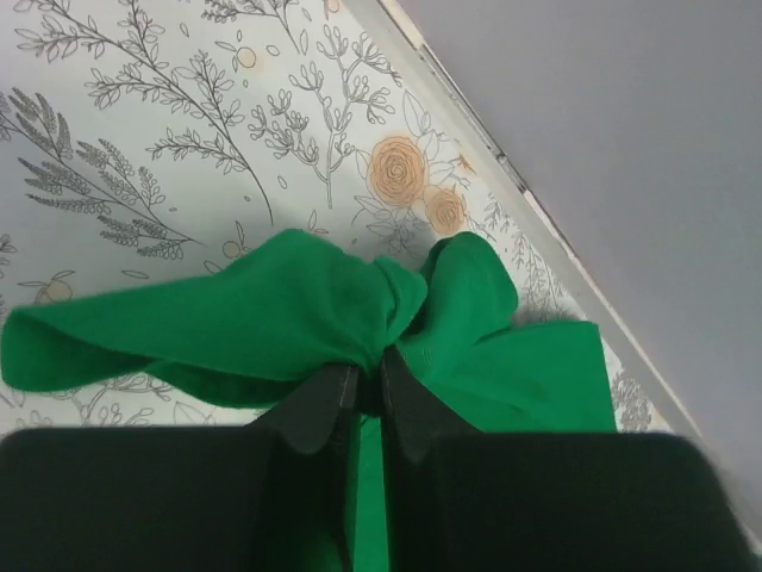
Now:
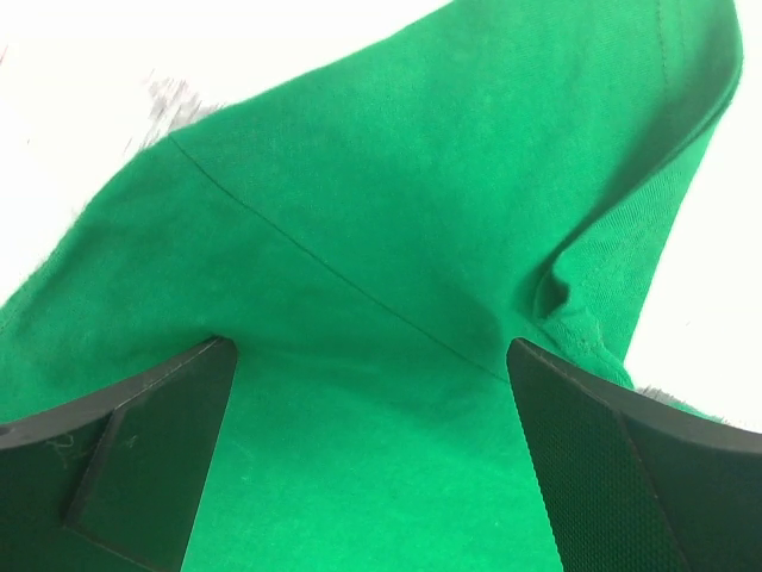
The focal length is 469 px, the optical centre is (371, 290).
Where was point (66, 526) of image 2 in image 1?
on the gripper
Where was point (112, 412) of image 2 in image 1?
on the gripper
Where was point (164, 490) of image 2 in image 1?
on the gripper
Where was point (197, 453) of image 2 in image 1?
on the gripper
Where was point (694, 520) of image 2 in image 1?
on the gripper
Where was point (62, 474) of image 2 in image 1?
on the gripper
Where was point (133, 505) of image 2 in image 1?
on the gripper
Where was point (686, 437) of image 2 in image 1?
on the gripper
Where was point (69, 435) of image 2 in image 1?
on the gripper
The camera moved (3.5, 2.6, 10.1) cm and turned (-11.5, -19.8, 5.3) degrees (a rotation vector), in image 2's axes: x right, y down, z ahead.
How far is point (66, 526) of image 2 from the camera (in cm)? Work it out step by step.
In image 1: it moves with the camera, so can't triangulate
Depth by eye ≈ 7.0 cm
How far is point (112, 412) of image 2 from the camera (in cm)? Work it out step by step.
In image 1: it moves with the camera, so can't triangulate
Depth by eye ≈ 8.4 cm
